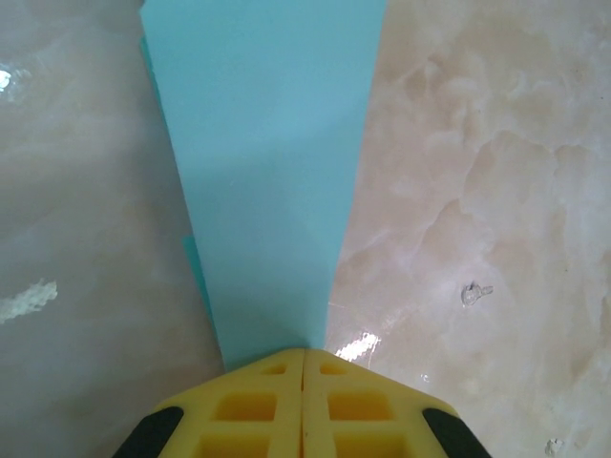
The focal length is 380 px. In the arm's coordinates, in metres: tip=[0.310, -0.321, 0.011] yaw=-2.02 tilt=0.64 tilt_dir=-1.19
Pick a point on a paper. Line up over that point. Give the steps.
Paper: pixel (267, 172)
Spot straight below the gripper: (300, 367)
Gap right in the picture ≈ -0.012 m
Gap up in the picture ≈ 0.048 m
Picture right, in the arm's axes = (cos(yaw), sin(yaw)) = (cos(-2.02), sin(-2.02)) = (-0.434, -0.901)
Picture up, in the arm's axes = (-sin(yaw), cos(yaw)) = (0.901, -0.434)
Move = gap right × picture right + gap up × picture up = -0.012 × (-0.434, -0.901) + 0.048 × (0.901, -0.434) = (0.048, -0.010) m
New position = tip + move = (0.310, -0.321) + (0.048, -0.010) = (0.358, -0.331) m
Distance to move = √(0.048² + (-0.010)²) = 0.049 m
Lined up before moving (within 0.02 m)? 0.049 ≥ 0.02, so no
